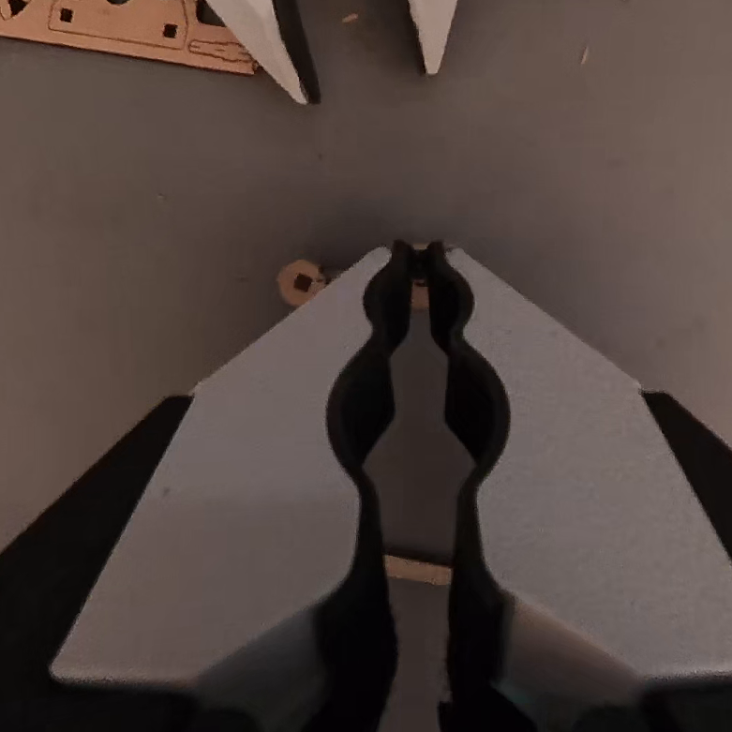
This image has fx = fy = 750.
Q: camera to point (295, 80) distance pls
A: approx. 15.3 centimeters
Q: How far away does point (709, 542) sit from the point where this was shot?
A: approx. 7.4 centimeters
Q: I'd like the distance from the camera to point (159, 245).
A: approx. 18.6 centimeters
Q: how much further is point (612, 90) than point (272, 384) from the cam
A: approx. 5.3 centimeters
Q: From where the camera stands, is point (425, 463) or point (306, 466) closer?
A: point (306, 466)
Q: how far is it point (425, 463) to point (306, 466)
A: approx. 7.8 centimeters
